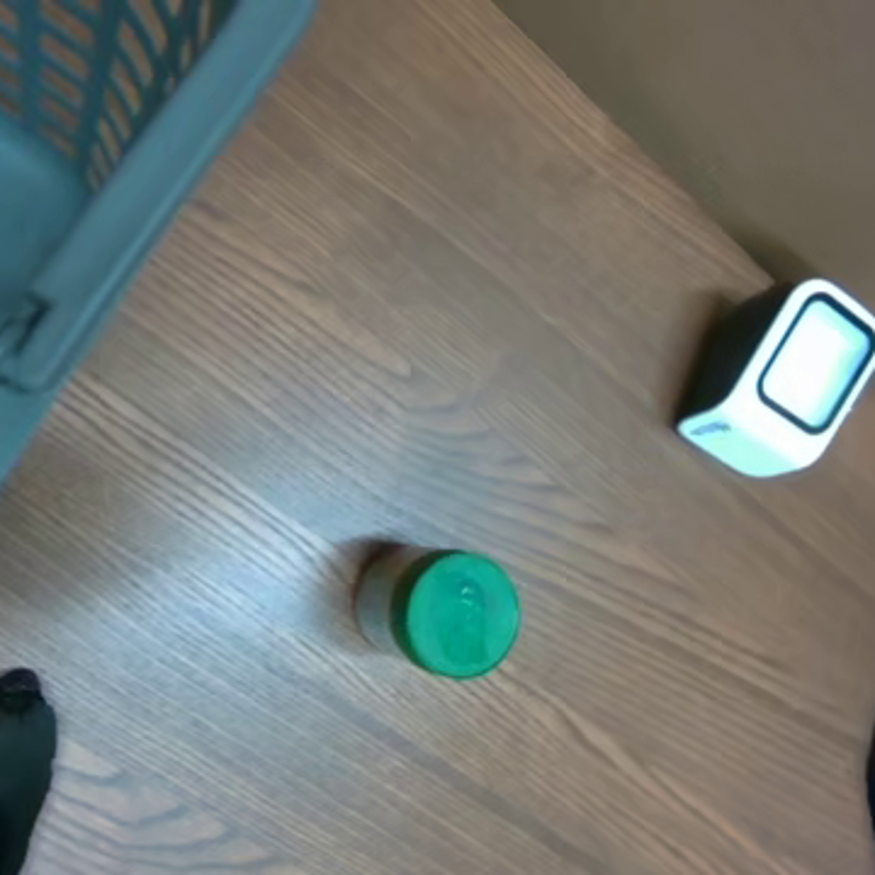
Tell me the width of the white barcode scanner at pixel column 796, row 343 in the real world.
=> ~10.5 cm.
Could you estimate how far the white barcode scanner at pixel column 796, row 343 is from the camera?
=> ~52.9 cm.
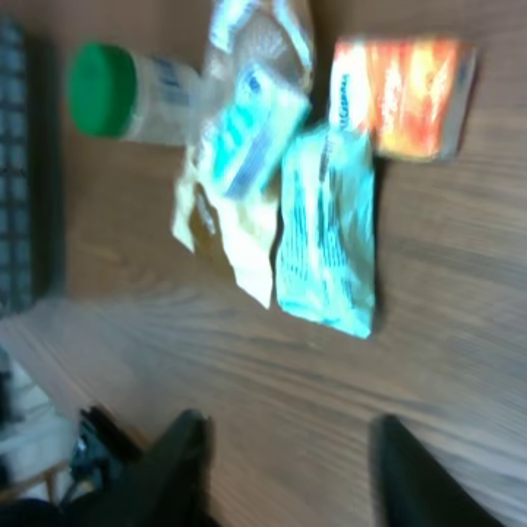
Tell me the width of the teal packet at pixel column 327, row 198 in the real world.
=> ~5.4 cm.
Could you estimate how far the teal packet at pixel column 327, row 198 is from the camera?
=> ~26.5 cm.
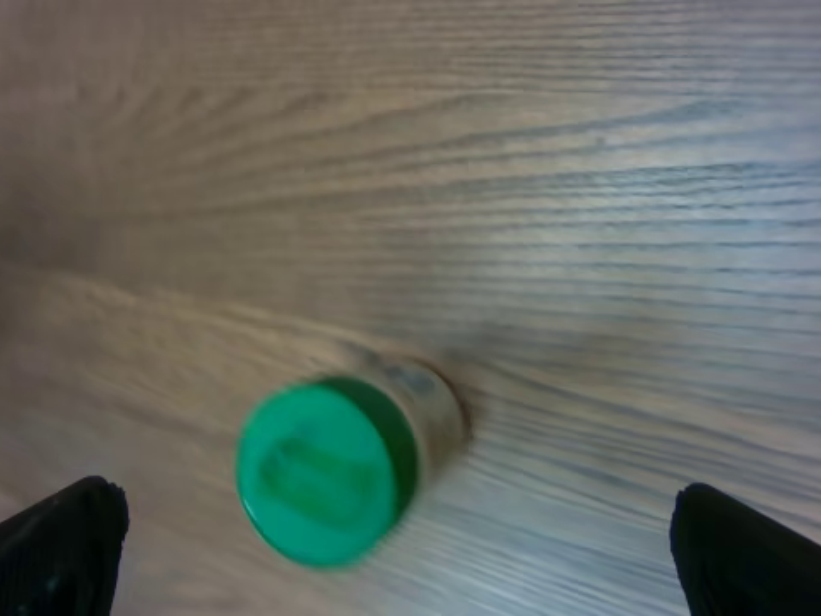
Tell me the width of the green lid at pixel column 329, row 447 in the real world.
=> ~6.8 cm.
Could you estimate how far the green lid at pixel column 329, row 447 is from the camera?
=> ~19.1 cm.
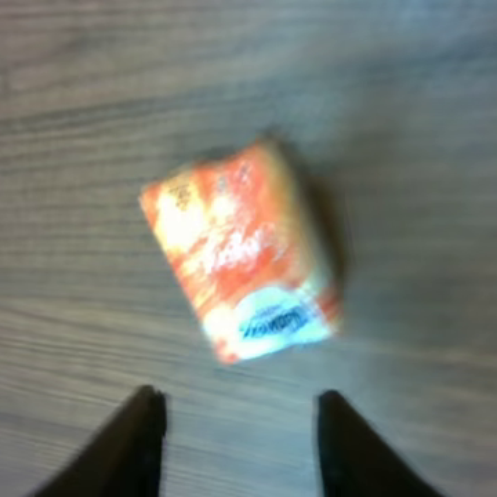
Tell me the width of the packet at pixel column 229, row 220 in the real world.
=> ~5.3 cm.
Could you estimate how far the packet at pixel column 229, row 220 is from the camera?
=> ~15.4 cm.
